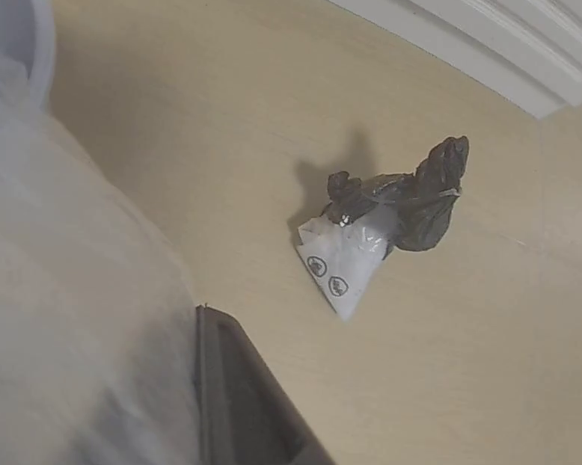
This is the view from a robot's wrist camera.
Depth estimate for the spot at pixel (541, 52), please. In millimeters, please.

~536 millimeters

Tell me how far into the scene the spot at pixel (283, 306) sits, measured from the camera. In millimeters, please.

~442 millimeters

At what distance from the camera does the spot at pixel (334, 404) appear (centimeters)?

~45.2 centimeters

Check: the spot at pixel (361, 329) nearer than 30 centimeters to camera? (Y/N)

N

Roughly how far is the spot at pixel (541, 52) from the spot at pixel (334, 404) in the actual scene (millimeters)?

~569 millimeters

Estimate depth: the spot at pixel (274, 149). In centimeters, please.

~46.3 centimeters

